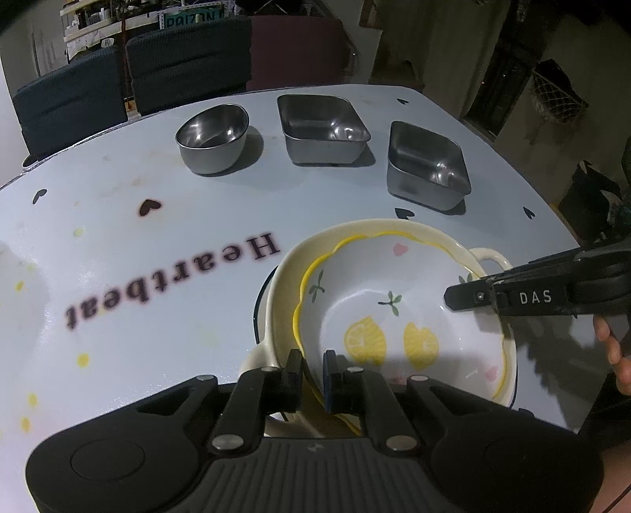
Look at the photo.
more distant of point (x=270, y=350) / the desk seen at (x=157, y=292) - The desk seen at (x=157, y=292)
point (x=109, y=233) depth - 252 millimetres
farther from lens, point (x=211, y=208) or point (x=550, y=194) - Point (x=550, y=194)
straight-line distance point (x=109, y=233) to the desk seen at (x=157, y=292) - 104 millimetres
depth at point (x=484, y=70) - 1597 millimetres
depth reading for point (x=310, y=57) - 1429 millimetres
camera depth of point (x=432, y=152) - 374 millimetres
